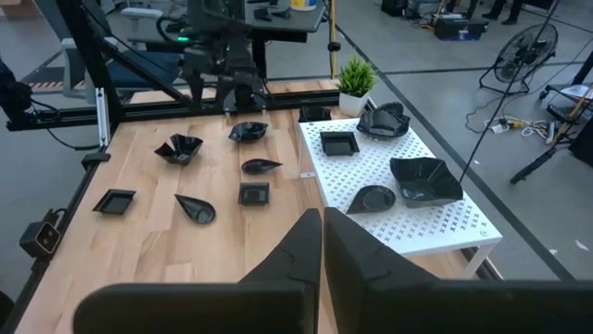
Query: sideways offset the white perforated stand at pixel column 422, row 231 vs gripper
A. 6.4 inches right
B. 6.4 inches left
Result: A
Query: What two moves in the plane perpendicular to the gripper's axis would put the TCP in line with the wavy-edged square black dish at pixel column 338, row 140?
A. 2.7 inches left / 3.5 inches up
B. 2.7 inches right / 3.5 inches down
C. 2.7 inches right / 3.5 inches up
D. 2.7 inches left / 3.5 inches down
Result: B
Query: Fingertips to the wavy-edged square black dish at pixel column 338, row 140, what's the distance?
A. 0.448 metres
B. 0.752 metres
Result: A
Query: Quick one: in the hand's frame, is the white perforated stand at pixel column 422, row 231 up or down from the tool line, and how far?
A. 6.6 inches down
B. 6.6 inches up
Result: A
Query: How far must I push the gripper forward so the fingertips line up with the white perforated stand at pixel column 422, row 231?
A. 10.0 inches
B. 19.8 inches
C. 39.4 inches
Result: A
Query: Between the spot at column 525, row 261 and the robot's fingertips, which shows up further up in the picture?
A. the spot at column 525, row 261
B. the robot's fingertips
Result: B
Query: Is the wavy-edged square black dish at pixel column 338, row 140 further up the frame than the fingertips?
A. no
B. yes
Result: B
